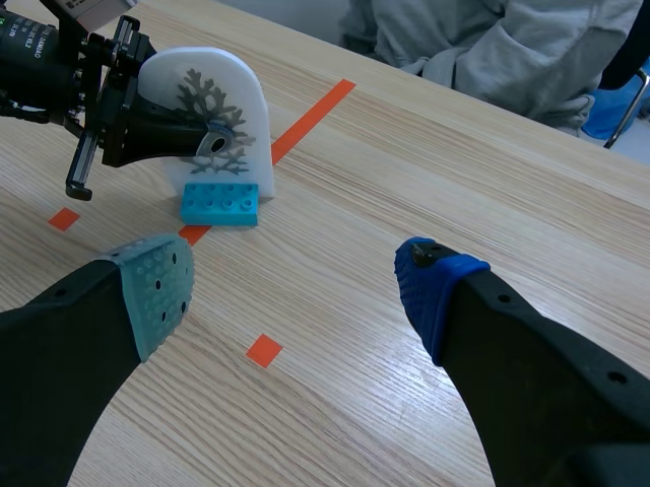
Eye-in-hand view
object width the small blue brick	3.8 centimeters.
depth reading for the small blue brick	34.1 centimeters.
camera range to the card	25.6 centimeters.
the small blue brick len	6.6 centimeters.
